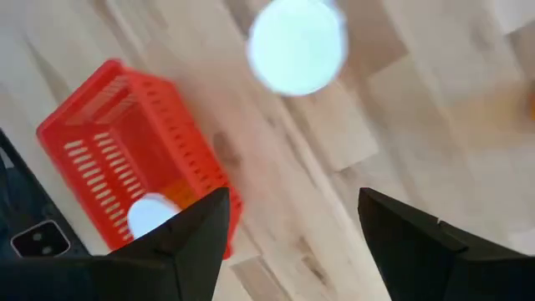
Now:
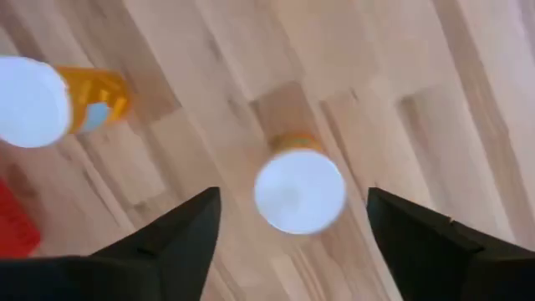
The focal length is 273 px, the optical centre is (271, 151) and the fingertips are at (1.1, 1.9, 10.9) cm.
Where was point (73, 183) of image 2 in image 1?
[275, 151]
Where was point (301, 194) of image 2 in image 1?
out of view
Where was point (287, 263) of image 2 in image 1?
out of view
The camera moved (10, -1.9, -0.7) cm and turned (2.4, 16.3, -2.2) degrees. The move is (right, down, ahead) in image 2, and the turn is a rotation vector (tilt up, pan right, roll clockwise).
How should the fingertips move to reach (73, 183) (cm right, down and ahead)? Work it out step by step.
In image 1: (275, 151)
Lens distortion: small
Without the rotation = (275, 151) rotated by (-2.4, -16.3, 2.2) degrees = (195, 161)
Disparity in x = 195 - 73 = 122 px
Pixels from centre = 195 - 271 = -76 px
Depth = (focal length × move right - pixels from centre × move ahead) / disparity = (273 × 10 - (-76) × (-0.7)) / 122 = (2730 - 53.2) / 122 = 2676.8 / 122 = 21.9 cm
Right of the camera ≈ -16.1 cm
Down from the camera ≈ 2.6 cm
Offset = (right, down, depth) - fingertips = (-16.1, 2.6, 21.9) - (1.1, 1.9, 10.9) = (-17.2, 0.7, 11.0) cm
Between the fingers? no
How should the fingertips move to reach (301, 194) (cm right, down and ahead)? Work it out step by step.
In image 1: out of view, so can't triangulate
Depth ≈ 13.5 cm
Right of the camera = (x - centre x) × depth / focal length = (301 - 271) × 13.5 / 273 = 1.5 cm
Down from the camera = (y - centre y) × depth / focal length = (194 - 151) × 13.5 / 273 = 2.1 cm
Offset = (right, down, depth) - fingertips = (1.5, 2.1, 13.5) - (1.1, 1.9, 10.9) = (0.4, 0.2, 2.6) cm
Between the fingers? no
